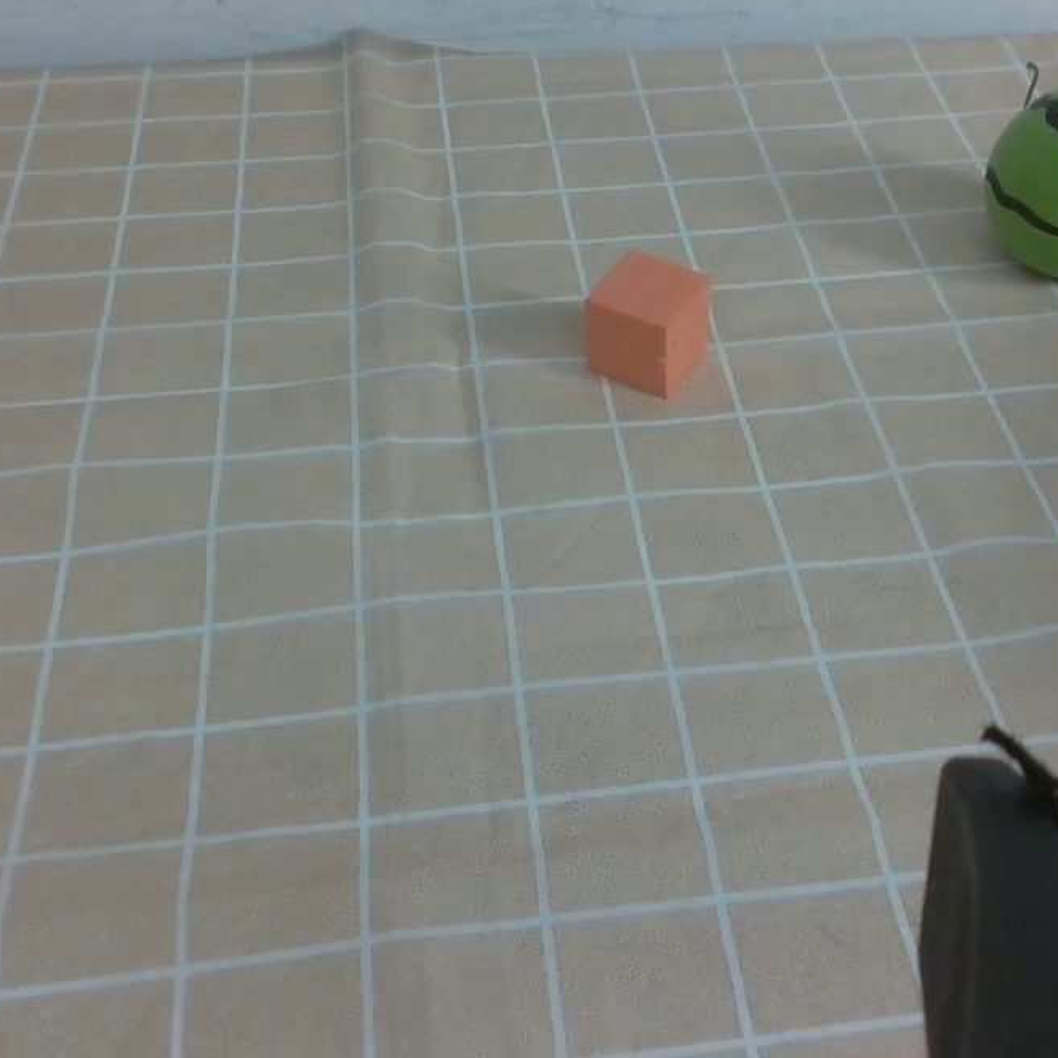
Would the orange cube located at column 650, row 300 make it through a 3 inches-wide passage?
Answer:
yes
